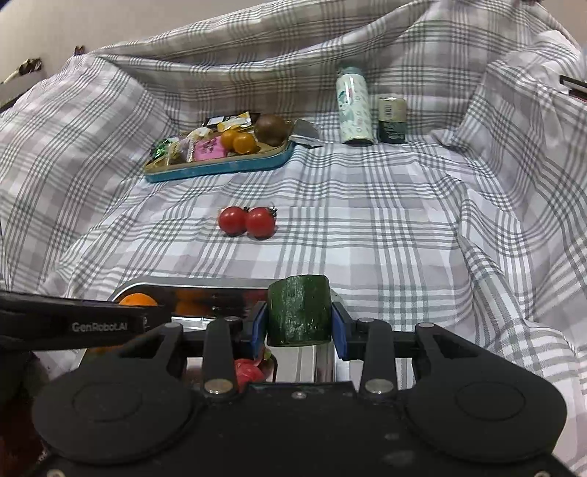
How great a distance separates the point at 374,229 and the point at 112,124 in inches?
22.18

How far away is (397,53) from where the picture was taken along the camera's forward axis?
0.426m

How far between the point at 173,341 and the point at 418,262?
23.9 cm

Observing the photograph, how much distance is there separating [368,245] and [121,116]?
58.1 centimetres

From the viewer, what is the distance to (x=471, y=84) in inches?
14.95

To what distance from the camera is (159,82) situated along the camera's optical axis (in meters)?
0.523

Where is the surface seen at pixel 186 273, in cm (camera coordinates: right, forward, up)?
(-12.3, 27.8, -3.3)

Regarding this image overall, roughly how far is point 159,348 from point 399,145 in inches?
20.14

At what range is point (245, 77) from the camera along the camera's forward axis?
0.495 m

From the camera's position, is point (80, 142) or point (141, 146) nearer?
point (80, 142)

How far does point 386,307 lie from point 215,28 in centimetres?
59.4

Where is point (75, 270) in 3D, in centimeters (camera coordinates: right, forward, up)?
(-29.7, 27.1, -3.7)

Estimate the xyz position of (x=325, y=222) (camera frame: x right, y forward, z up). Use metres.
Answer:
(0.029, 0.316, 0.023)

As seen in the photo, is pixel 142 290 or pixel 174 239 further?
pixel 174 239

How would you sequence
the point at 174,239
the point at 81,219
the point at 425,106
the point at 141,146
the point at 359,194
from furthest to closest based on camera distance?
the point at 141,146 > the point at 425,106 > the point at 81,219 > the point at 359,194 > the point at 174,239

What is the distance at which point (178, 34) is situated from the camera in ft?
1.399

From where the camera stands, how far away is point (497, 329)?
130mm

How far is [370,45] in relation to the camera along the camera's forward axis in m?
0.428

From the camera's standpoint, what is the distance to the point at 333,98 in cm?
54.3

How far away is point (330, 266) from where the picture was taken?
26.6cm

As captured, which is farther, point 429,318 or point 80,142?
point 80,142

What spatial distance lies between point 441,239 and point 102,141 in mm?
616

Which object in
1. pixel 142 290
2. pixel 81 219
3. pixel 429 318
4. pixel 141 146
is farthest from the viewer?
pixel 141 146
